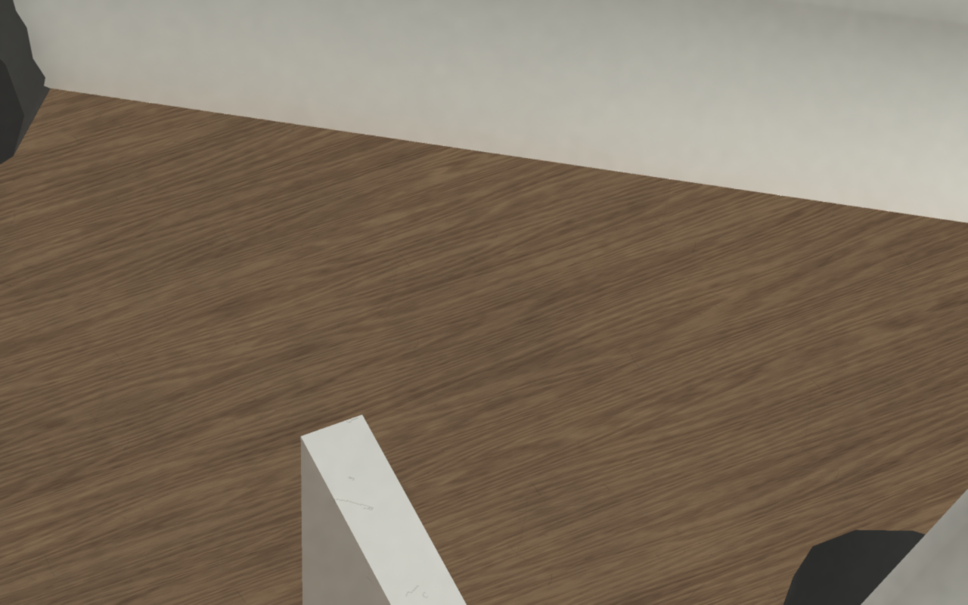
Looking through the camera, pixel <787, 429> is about 2.34m away.
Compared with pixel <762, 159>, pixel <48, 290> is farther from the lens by 1.37m.
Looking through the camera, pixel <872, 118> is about 1.00m away.
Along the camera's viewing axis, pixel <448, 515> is 2.30m out.
